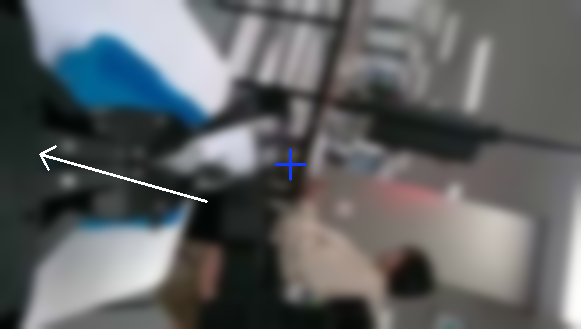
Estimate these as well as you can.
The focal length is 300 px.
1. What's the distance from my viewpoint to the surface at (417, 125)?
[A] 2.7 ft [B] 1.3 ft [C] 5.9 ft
[C]
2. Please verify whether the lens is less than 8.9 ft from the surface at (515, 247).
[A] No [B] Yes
[B]
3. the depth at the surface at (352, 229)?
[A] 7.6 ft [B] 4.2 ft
[A]
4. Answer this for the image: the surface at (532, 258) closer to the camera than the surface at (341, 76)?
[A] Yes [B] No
[B]
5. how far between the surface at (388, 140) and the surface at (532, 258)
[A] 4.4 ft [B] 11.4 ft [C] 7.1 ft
[A]
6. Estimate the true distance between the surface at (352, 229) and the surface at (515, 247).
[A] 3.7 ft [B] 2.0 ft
[A]
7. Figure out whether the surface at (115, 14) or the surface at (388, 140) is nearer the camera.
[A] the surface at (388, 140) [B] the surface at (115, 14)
[B]
